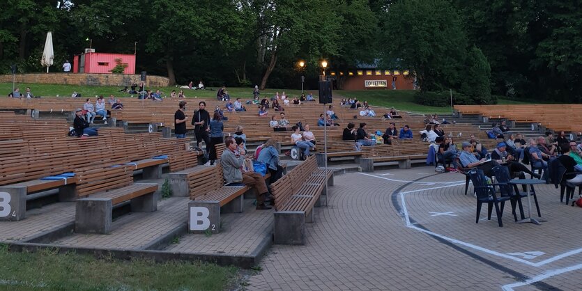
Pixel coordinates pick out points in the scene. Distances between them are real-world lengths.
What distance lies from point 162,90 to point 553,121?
29.8m

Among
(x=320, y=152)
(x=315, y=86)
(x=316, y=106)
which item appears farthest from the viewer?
(x=315, y=86)

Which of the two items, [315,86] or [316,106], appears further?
[315,86]

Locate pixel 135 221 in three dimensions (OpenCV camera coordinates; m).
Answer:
(-2.78, 1.35, 8.99)

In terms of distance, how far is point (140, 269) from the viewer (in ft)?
19.9

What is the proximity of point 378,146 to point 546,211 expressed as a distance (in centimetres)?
989

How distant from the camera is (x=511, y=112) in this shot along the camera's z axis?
36.1 m

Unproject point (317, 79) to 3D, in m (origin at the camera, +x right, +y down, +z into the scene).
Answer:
(3.52, -8.84, 66.69)

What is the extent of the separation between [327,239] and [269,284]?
2.75 m

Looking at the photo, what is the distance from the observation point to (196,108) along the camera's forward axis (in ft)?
97.6

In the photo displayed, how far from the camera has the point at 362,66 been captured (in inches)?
2761

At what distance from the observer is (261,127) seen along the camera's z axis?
23750 millimetres

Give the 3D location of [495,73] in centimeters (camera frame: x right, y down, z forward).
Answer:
(2343, -825, 5744)

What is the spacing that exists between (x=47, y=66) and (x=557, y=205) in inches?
1817

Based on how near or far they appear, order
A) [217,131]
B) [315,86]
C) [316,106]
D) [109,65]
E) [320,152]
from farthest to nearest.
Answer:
[315,86] → [109,65] → [316,106] → [320,152] → [217,131]

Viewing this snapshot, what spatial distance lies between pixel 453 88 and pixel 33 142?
44.1 meters

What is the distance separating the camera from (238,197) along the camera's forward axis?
10.4m

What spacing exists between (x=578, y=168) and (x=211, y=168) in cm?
913

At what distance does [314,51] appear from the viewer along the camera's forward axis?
167 feet

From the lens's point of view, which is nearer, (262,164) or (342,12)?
(262,164)

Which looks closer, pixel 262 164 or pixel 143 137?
pixel 262 164

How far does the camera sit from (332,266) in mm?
6988

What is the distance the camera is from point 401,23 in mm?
46719
